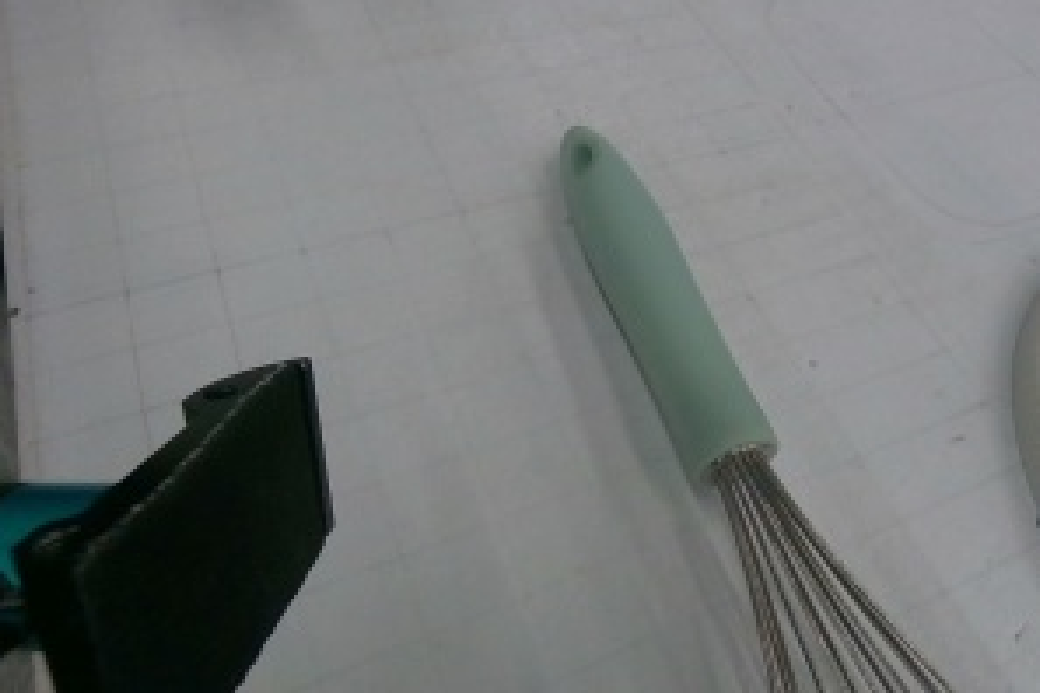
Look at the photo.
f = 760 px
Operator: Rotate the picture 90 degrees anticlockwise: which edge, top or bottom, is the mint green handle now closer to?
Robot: top
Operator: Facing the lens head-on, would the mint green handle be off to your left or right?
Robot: left
